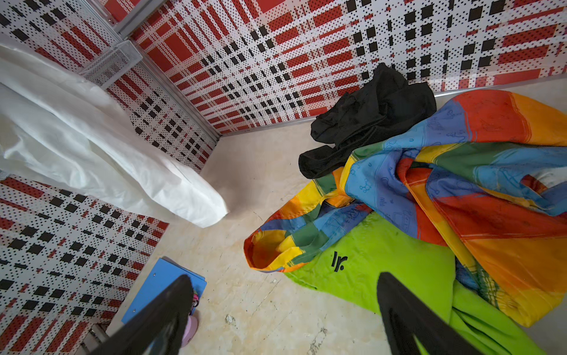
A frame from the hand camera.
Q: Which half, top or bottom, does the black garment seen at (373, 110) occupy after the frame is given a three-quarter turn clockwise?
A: top
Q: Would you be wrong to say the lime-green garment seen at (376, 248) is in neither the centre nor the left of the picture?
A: no
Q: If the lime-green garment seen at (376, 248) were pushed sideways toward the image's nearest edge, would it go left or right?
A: right
